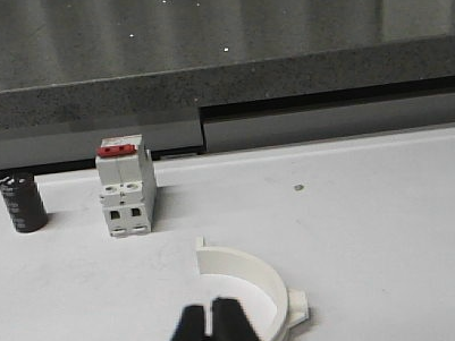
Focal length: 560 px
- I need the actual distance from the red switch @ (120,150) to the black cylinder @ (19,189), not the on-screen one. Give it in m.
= 0.098
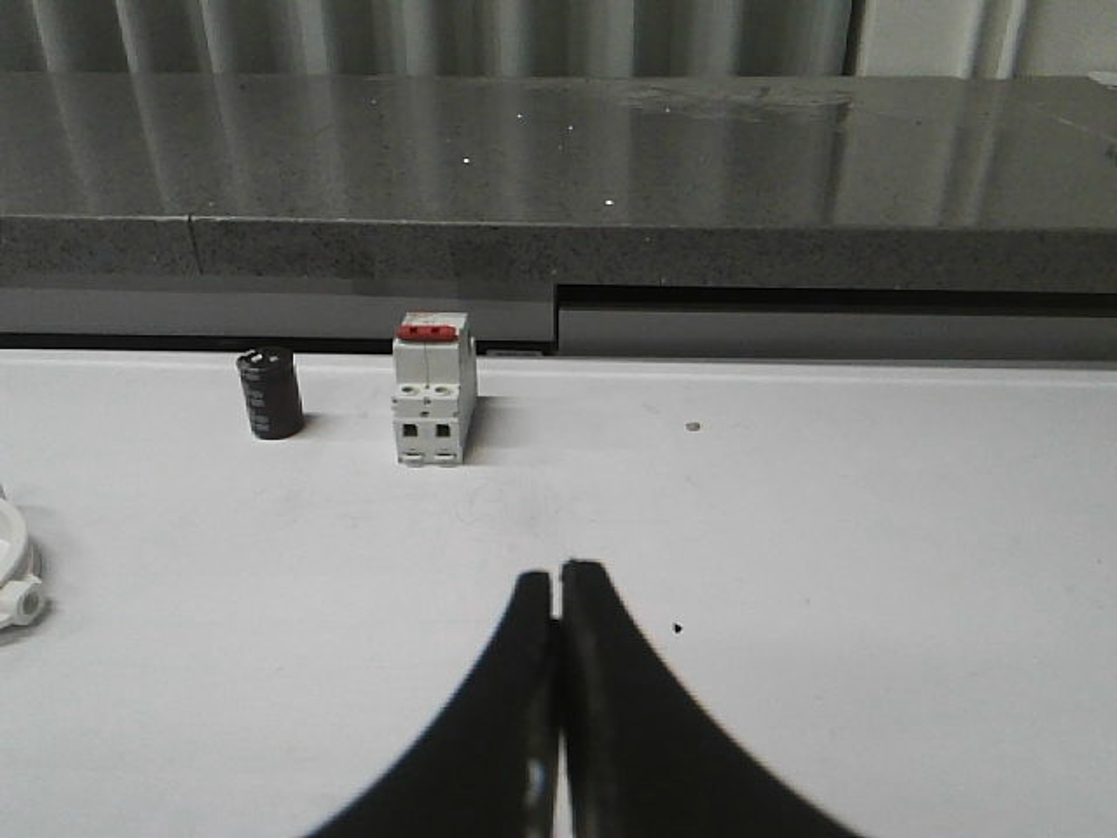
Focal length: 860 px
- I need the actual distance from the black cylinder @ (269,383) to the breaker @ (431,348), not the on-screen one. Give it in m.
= 0.099
